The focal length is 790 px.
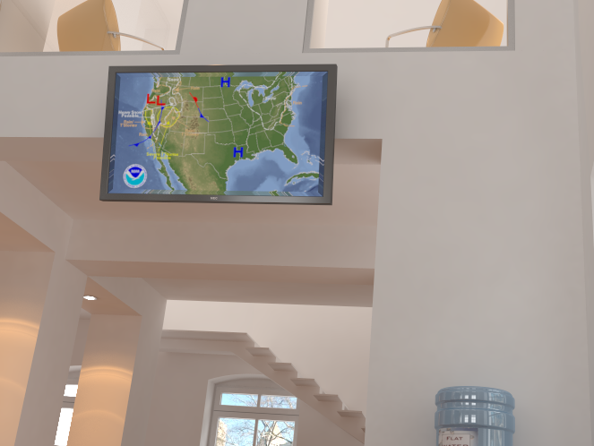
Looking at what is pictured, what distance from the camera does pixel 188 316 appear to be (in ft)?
37.2

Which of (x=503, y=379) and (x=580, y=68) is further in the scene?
(x=580, y=68)

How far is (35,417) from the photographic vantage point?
23.1 ft

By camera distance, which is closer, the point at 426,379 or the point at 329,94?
the point at 426,379

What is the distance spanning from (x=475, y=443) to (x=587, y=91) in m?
1.97

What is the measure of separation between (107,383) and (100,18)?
16.4ft

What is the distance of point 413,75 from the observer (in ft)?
15.7

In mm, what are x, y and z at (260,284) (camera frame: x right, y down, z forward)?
(-419, 704, 9143)

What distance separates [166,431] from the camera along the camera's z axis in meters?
10.8

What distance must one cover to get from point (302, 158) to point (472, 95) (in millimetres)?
1087

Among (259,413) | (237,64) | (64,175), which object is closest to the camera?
(237,64)

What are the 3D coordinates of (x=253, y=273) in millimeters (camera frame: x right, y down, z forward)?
(-397, 471, 7408)

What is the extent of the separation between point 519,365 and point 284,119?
74.6 inches

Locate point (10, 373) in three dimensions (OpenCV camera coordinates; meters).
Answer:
(-2.46, 1.30, 6.97)

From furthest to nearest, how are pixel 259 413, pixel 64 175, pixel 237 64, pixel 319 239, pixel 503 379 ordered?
pixel 259 413 → pixel 319 239 → pixel 64 175 → pixel 237 64 → pixel 503 379

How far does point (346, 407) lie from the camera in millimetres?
10187

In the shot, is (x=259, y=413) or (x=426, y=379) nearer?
(x=426, y=379)

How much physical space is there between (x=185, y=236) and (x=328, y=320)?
403 centimetres

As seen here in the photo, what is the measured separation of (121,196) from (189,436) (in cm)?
668

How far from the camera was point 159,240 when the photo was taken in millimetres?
7418

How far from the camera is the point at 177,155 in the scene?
4.71 meters

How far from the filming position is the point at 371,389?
413 cm

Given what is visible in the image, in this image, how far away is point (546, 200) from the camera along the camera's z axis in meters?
4.34
